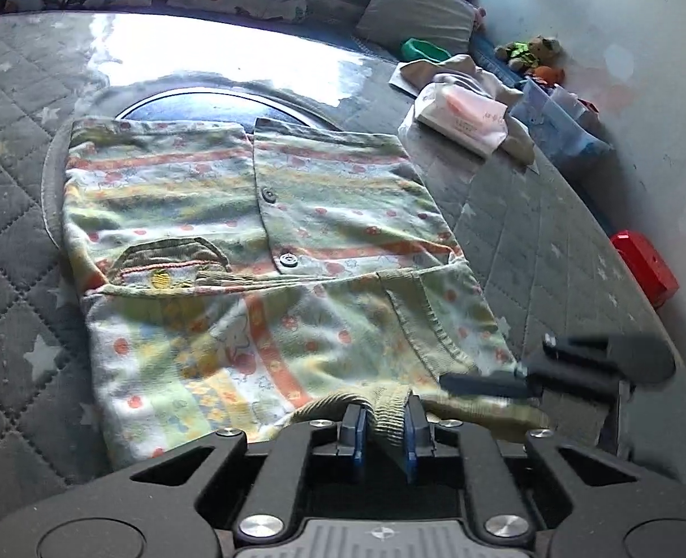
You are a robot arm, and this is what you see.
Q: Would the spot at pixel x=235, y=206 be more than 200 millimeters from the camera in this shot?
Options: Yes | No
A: Yes
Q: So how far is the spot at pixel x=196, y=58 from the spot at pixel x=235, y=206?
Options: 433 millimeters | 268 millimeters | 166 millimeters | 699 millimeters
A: 268 millimeters
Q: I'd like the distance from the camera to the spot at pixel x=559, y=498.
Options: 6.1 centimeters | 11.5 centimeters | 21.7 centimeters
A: 6.1 centimeters
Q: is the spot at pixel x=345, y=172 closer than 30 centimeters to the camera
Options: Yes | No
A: No
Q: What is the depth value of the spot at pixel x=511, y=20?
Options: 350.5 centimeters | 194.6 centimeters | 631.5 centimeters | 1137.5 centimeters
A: 194.6 centimeters
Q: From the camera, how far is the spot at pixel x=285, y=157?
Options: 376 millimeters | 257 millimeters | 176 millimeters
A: 376 millimeters
